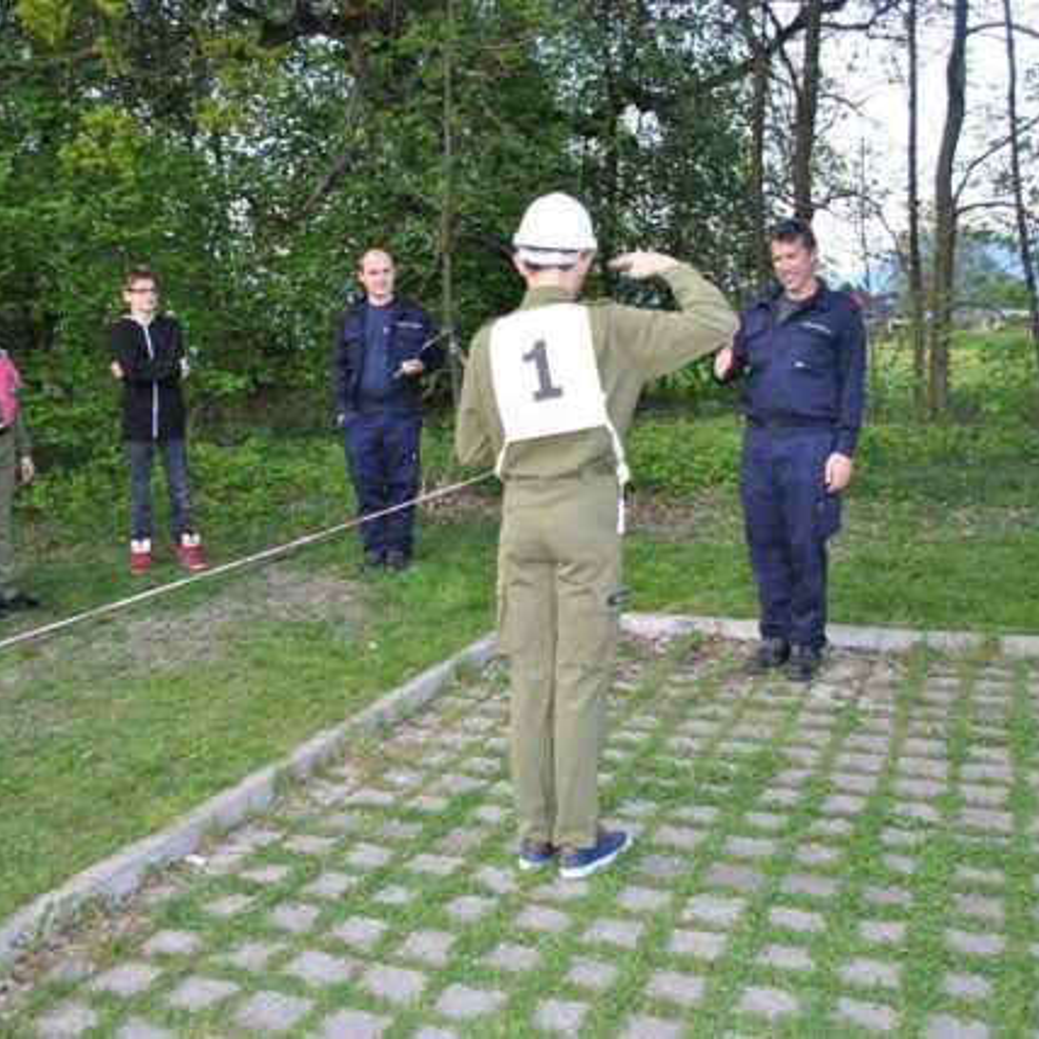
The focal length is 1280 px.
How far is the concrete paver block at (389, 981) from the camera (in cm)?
350.6
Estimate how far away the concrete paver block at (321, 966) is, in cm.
360.2
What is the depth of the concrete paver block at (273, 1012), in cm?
338.9
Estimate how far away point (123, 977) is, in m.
3.592
